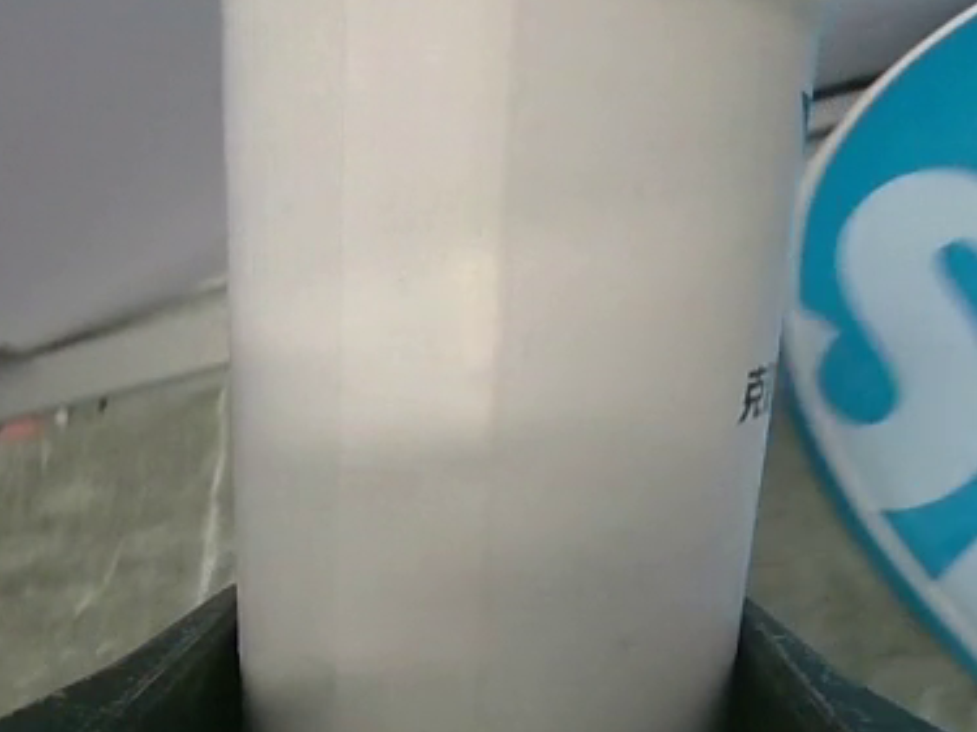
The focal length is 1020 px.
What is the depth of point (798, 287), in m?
0.293
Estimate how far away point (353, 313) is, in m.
0.096
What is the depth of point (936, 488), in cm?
27.7
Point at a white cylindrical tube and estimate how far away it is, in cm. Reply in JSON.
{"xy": [511, 141], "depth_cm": 8.9}
